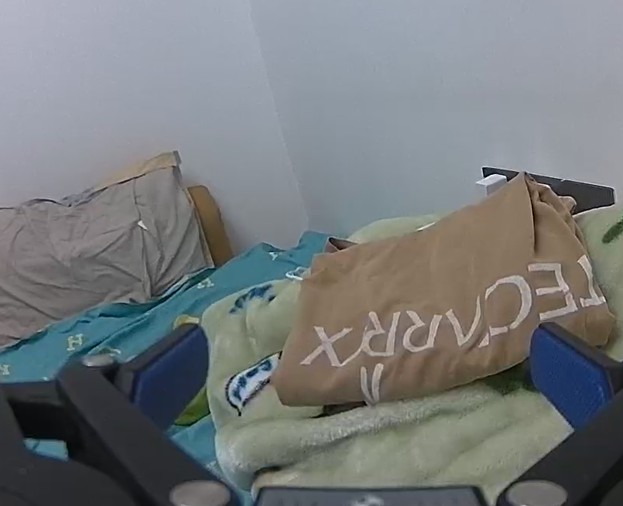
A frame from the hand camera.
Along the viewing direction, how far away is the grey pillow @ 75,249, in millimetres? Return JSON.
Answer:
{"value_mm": 1314}
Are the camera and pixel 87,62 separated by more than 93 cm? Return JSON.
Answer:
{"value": true}
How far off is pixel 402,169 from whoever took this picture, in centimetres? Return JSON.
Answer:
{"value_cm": 110.5}
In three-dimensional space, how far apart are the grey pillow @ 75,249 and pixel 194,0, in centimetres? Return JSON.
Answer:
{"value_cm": 74.6}
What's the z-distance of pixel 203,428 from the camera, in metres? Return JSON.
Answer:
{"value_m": 0.805}
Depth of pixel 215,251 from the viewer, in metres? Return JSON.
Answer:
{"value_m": 1.504}
